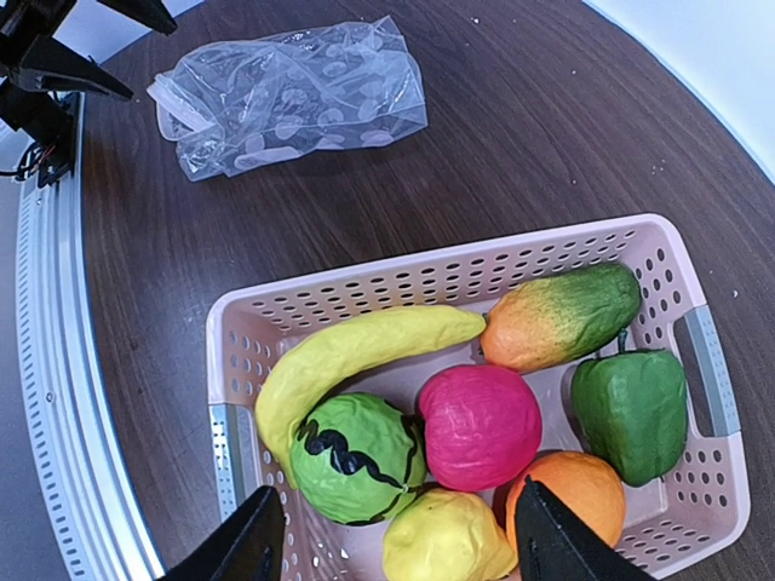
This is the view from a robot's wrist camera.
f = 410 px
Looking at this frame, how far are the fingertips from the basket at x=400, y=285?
About 16.4 centimetres
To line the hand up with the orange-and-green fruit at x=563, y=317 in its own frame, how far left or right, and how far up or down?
Right: 9.9 centimetres, then down: 2.2 centimetres
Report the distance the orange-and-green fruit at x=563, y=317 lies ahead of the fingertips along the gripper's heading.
About 14.3 centimetres
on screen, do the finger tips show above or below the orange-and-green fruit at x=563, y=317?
Below
